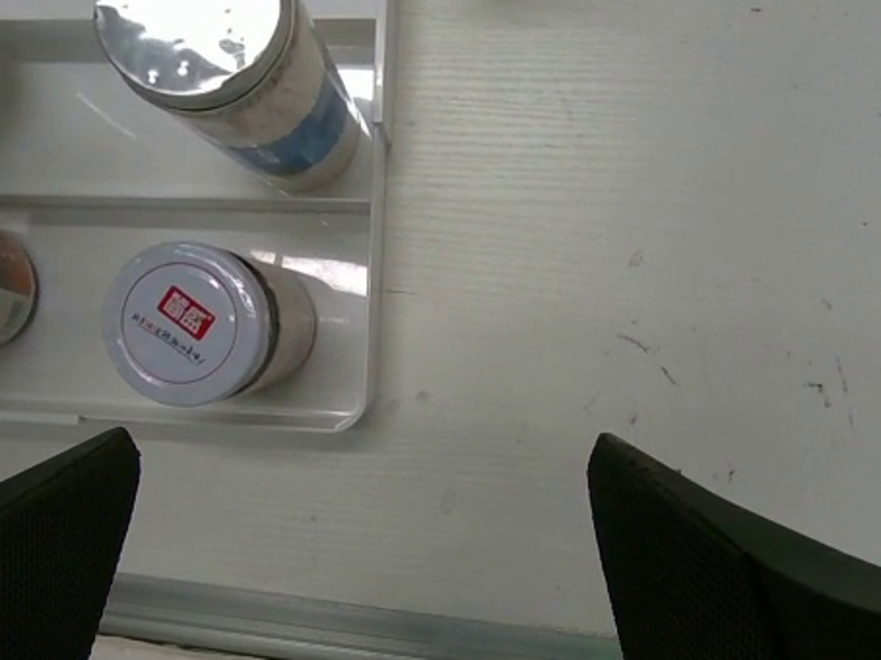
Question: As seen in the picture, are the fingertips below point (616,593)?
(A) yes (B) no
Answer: (B) no

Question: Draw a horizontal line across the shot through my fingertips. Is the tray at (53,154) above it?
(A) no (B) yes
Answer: (B) yes

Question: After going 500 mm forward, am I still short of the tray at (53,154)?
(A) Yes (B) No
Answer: (B) No

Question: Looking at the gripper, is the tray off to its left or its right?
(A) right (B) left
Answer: (B) left

